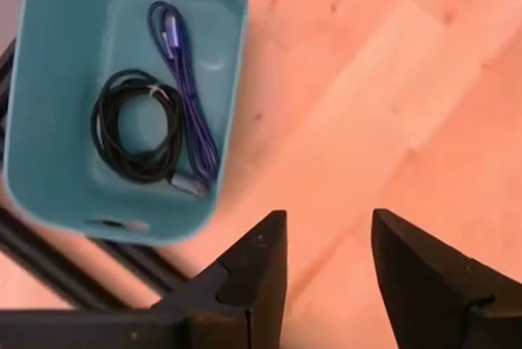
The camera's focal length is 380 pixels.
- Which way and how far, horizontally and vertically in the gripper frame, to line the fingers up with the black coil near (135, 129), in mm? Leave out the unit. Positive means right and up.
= -153, -35
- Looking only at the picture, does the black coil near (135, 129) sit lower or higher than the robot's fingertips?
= higher
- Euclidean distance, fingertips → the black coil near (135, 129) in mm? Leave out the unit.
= 279
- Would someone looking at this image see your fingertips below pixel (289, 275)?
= no
